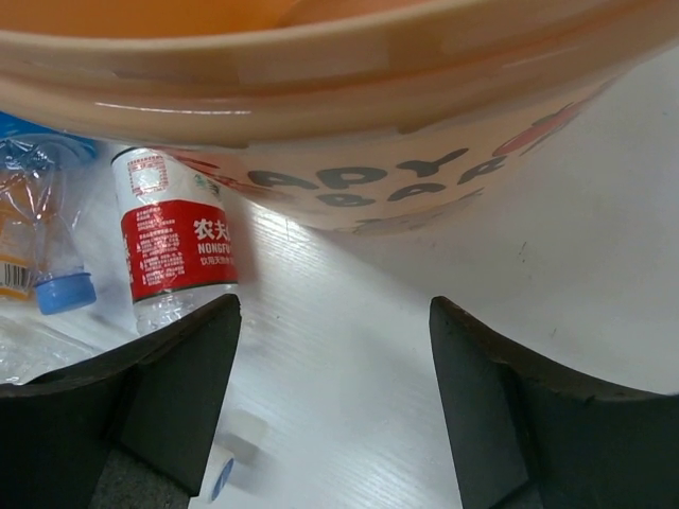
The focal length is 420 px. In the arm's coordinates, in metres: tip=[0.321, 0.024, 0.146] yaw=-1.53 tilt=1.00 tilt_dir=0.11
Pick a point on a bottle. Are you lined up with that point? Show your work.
Bottle: at (173, 217)
Going straight down, the gripper lands at: (363, 304)
Gap right in the picture ≈ -0.104 m
Gap up in the picture ≈ 0.049 m
Picture right, in the arm's axes = (cos(yaw), sin(yaw)) = (cos(-1.53), sin(-1.53)) = (0.041, -0.999)
Picture up, in the arm's axes = (-sin(yaw), cos(yaw)) = (0.999, 0.041)
Move = gap right × picture right + gap up × picture up = -0.104 × (0.041, -0.999) + 0.049 × (0.999, 0.041) = (0.045, 0.106) m
New position = tip + move = (0.321, 0.024) + (0.045, 0.106) = (0.366, 0.130) m
Length of the move = √(0.045² + 0.106²) = 0.115 m
Lined up (within 0.02 m)? 0.115 ≥ 0.02, so no
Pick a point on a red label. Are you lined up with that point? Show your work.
Red label: at (177, 239)
Going straight down, the gripper lands at: (363, 304)
Gap right in the picture ≈ -0.102 m
Gap up in the picture ≈ 0.037 m
Picture right, in the arm's axes = (cos(yaw), sin(yaw)) = (cos(-1.53), sin(-1.53)) = (0.041, -0.999)
Picture up, in the arm's axes = (-sin(yaw), cos(yaw)) = (0.999, 0.041)
Move = gap right × picture right + gap up × picture up = -0.102 × (0.041, -0.999) + 0.037 × (0.999, 0.041) = (0.033, 0.103) m
New position = tip + move = (0.321, 0.024) + (0.033, 0.103) = (0.354, 0.127) m
Length of the move = √(0.033² + 0.103²) = 0.108 m
Lined up (within 0.02 m)? 0.108 ≥ 0.02, so no
